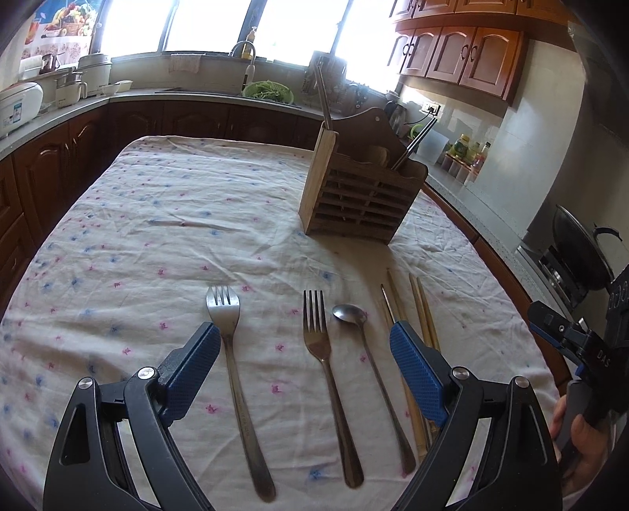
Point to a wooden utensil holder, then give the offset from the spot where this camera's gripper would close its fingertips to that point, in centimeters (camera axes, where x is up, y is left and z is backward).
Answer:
(361,193), offset (11.6, -7.5, -16.4)

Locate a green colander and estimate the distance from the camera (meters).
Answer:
(267, 92), 1.175 meters

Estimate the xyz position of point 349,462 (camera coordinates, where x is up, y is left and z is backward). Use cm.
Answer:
(-14.6, -3.4, -12.6)

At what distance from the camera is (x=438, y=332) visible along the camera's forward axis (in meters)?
0.249

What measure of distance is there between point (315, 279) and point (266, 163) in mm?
307

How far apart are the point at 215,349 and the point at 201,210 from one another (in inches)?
9.46

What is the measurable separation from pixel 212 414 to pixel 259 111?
4.015 ft

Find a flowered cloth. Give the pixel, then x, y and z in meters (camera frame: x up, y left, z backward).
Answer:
[157, 220], at (0.046, 0.177, -0.257)

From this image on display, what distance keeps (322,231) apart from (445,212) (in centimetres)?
52.4

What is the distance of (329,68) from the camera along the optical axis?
1192mm

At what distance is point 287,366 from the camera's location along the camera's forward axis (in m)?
0.178

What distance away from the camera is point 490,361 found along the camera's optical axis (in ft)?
0.749

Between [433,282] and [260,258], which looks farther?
[433,282]

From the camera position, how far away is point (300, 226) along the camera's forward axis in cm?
33.0

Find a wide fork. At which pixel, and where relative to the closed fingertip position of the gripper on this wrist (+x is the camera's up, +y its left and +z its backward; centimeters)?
(232, 353), offset (-3.9, 5.4, -4.1)

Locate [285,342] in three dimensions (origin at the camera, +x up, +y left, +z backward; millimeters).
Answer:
(-70, 14, -194)

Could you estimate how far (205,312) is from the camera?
0.628ft

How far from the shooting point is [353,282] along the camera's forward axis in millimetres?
275

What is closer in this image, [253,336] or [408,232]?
[253,336]

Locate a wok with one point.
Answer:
[582,252]

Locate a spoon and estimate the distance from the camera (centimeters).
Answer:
[351, 314], 23.3 centimeters

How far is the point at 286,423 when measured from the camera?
0.142 m
